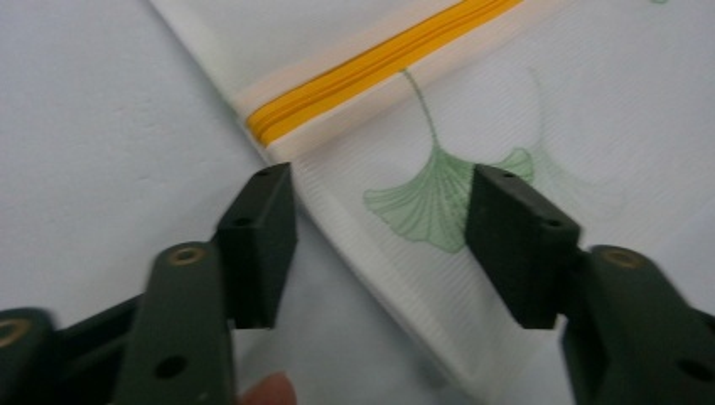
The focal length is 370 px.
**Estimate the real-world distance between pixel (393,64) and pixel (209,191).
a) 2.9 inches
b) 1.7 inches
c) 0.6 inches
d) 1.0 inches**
a) 2.9 inches

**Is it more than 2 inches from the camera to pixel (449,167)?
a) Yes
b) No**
a) Yes

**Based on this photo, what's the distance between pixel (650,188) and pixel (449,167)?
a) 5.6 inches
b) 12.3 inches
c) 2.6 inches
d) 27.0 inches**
c) 2.6 inches

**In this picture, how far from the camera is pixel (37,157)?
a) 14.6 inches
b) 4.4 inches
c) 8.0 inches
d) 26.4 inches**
b) 4.4 inches

